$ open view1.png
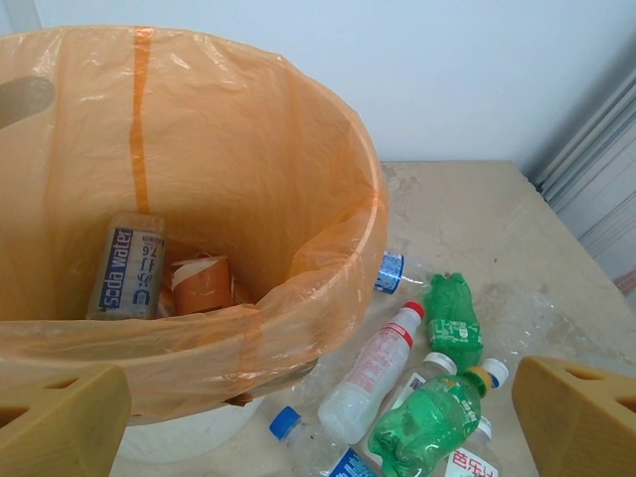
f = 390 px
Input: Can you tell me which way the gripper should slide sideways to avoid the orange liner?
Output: Right
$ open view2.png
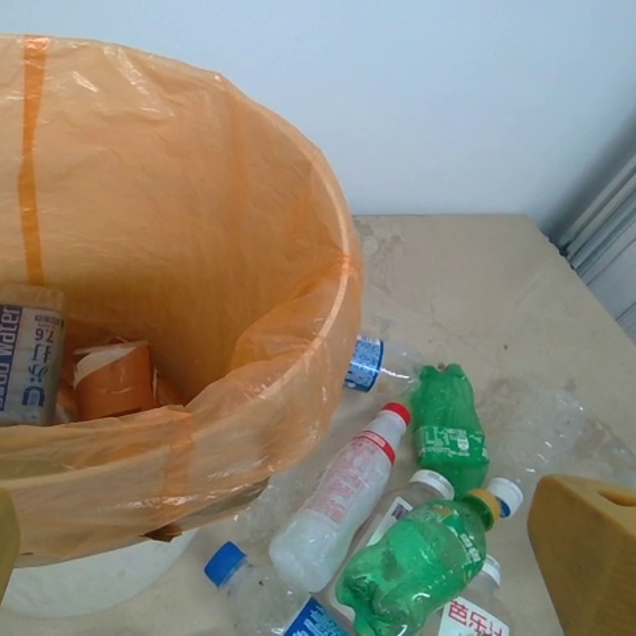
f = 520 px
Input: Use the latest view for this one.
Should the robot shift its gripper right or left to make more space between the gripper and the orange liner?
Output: Right
